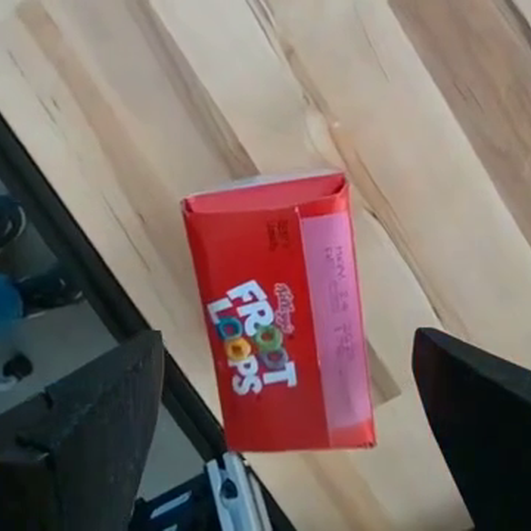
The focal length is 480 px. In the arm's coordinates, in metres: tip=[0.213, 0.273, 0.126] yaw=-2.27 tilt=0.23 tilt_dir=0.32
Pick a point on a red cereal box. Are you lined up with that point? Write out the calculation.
Red cereal box: at (275, 319)
Spot straight below the gripper: (299, 331)
Gap right in the picture ≈ -0.007 m
Gap up in the picture ≈ 0.003 m
Picture right, in the arm's axes = (cos(yaw), sin(yaw)) = (cos(-2.27), sin(-2.27)) = (-0.644, -0.765)
Picture up, in the arm's axes = (-sin(yaw), cos(yaw)) = (0.765, -0.644)
Move = gap right · picture right + gap up · picture up = -0.007 · (-0.644, -0.765) + 0.003 · (0.765, -0.644) = (0.007, 0.003) m
Goal = tip + move = (0.213, 0.273) + (0.007, 0.003) = (0.220, 0.276) m
Length of the move = √(0.007² + 0.003²) = 0.008 m
Lined up (within 0.02 m)? 0.008 < 0.02, so yes
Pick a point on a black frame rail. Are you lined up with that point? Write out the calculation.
Black frame rail: at (33, 192)
Spot straight below the gripper: (299, 331)
Gap right in the picture ≈ -0.155 m
Gap up in the picture ≈ 0.021 m
Picture right, in the arm's axes = (cos(yaw), sin(yaw)) = (cos(-2.27), sin(-2.27)) = (-0.644, -0.765)
Picture up, in the arm's axes = (-sin(yaw), cos(yaw)) = (0.765, -0.644)
Move = gap right · picture right + gap up · picture up = -0.155 · (-0.644, -0.765) + 0.021 · (0.765, -0.644) = (0.116, 0.105) m
Goal = tip + move = (0.213, 0.273) + (0.116, 0.105) = (0.329, 0.378) m
Length of the move = √(0.116² + 0.105²) = 0.156 m
Lined up (within 0.02 m)? 0.156 ≥ 0.02, so no
